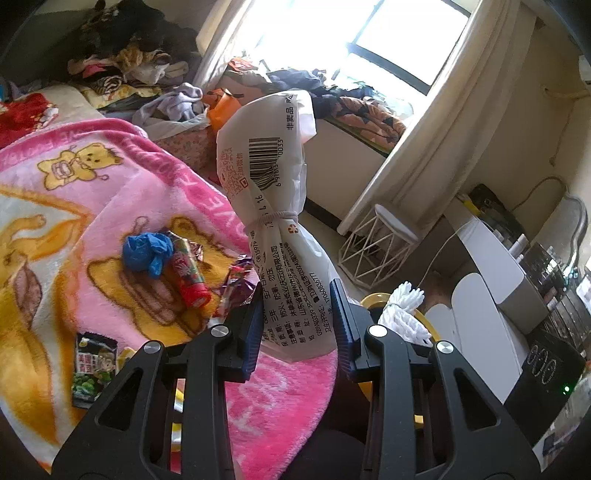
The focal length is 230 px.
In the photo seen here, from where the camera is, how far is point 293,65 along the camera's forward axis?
1.526 metres

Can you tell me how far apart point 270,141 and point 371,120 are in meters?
1.393

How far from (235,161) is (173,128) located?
1283 mm

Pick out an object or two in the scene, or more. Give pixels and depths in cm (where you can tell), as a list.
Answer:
- red tube-shaped wrapper (188, 276): 24.4 cm
- purple foil wrapper (239, 280): 26.5 cm
- white printed wrapper (273, 207): 11.4 cm
- blue crumpled bag (148, 253): 23.3 cm
- green snack packet (94, 364)
- pink blanket (110, 207): 25.2 cm

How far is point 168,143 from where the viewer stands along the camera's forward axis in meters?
1.092

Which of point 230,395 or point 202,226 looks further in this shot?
point 202,226

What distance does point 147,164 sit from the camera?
0.399 meters

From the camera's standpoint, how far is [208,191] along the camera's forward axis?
409 mm

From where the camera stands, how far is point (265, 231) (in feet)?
0.368

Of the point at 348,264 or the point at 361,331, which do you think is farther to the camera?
the point at 348,264

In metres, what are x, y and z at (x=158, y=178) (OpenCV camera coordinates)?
(-0.269, -0.110, 0.378)

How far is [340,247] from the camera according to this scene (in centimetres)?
147.8

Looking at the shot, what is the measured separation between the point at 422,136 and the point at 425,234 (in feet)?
2.035

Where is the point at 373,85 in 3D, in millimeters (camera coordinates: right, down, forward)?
(711, -1365, 1656)

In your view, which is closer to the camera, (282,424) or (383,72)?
(282,424)

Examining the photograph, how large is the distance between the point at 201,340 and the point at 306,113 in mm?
122

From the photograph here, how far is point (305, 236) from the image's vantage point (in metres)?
0.114

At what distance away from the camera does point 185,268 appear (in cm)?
24.9
